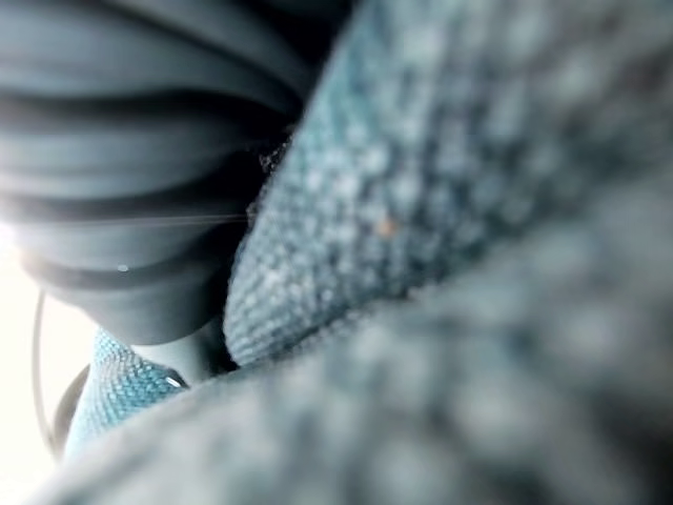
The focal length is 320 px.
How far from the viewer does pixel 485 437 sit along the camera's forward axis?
2.2 centimetres

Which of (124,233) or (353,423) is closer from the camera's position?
(353,423)

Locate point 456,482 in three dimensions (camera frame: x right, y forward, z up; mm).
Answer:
(9, 21, -14)

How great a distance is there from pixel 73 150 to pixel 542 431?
0.054 meters

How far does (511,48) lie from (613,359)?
24mm

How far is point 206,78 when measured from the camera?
38 mm

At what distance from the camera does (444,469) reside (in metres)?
0.022

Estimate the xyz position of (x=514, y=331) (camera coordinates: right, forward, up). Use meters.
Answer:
(0.014, 0.025, -0.005)

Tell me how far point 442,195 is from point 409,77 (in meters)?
0.011

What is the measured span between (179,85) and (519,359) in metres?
0.045

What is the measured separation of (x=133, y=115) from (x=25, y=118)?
1.2 centimetres

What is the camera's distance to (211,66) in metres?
0.037

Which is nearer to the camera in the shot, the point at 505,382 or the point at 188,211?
the point at 505,382

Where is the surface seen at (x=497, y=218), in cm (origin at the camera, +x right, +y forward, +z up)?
(1.6, 2.9, 0.4)

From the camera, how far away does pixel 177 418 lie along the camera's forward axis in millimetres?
36

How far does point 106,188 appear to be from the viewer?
0.146ft

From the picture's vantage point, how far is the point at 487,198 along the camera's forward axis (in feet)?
0.095

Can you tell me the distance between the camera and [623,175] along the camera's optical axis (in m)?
0.024

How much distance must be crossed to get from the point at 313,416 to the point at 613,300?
0.080 ft

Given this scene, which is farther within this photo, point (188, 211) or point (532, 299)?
point (188, 211)

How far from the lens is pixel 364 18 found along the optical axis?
0.039 metres
